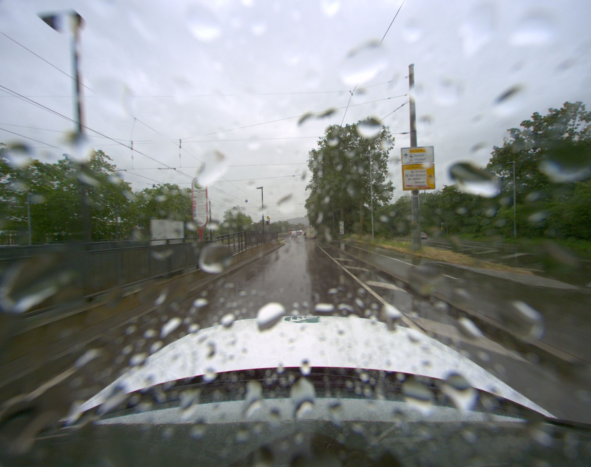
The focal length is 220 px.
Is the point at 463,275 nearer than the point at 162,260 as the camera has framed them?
No

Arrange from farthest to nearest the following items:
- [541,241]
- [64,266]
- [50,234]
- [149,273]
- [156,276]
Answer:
[50,234] → [541,241] → [64,266] → [156,276] → [149,273]

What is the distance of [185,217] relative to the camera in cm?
4961

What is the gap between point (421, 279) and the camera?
6.27 meters

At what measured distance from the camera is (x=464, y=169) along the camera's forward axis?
12599 millimetres

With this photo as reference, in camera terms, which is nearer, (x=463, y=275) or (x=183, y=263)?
(x=183, y=263)

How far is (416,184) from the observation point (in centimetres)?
1355

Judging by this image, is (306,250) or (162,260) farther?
(306,250)

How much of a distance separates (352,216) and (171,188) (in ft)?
143

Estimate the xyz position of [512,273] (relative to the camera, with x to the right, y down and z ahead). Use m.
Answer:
(7.24, 1.41, 7.52)

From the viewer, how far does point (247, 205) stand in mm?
29606

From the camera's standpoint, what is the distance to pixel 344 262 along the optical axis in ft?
127

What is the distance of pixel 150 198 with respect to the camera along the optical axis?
40.1 metres

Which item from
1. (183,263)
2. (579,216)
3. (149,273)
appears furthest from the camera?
(579,216)

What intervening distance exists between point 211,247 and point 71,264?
31.9ft

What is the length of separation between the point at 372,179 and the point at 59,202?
3480cm

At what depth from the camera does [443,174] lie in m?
13.2

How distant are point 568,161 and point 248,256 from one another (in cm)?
3498

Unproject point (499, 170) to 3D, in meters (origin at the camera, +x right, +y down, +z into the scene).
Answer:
(34.92, -10.57, 38.56)

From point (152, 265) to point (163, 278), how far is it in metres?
0.56

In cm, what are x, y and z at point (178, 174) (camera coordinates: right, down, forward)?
(-394, -186, 719)

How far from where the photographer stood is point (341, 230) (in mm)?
39095

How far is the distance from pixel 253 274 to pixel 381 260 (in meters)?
6.01
